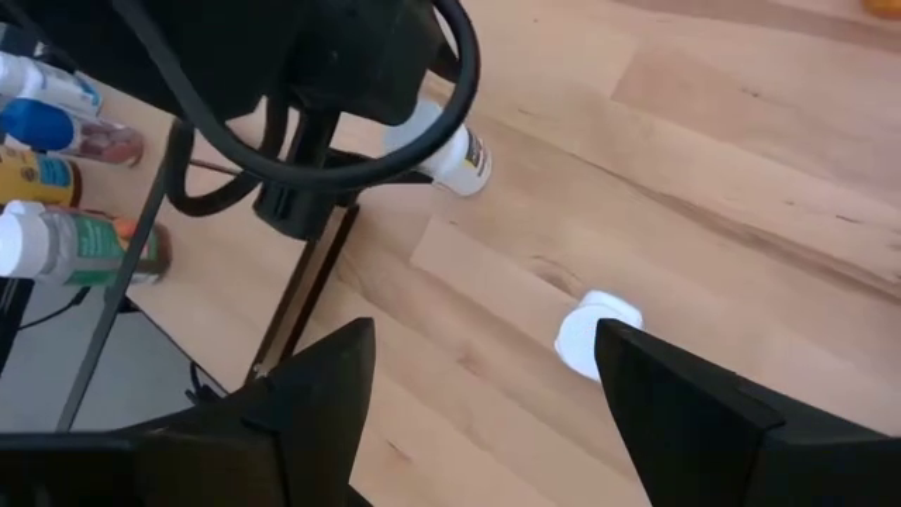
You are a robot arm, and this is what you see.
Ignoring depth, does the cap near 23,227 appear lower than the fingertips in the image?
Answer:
no
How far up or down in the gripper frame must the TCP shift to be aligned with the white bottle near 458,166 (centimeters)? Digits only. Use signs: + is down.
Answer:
-0.4
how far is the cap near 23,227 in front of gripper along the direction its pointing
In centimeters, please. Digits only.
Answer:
24.0
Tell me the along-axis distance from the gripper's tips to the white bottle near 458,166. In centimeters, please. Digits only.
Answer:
22.0
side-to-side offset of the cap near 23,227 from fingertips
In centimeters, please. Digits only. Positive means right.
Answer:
-33.7
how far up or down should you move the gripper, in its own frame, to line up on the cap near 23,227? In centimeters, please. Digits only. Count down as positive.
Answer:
4.5
